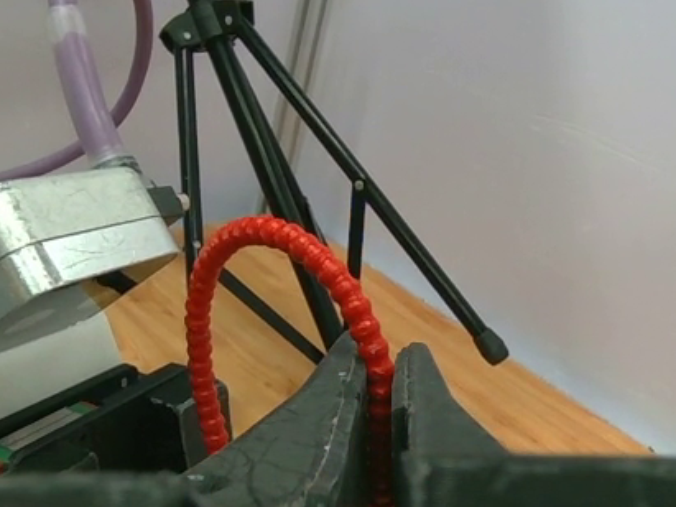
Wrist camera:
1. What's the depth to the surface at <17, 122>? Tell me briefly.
Approximately 705 mm.
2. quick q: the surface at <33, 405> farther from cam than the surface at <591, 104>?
No
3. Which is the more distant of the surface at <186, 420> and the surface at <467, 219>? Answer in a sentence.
I'd go with the surface at <467, 219>.
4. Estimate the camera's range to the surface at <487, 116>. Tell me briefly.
Close to 733 mm.
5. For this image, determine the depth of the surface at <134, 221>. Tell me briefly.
Estimated at 157 mm.
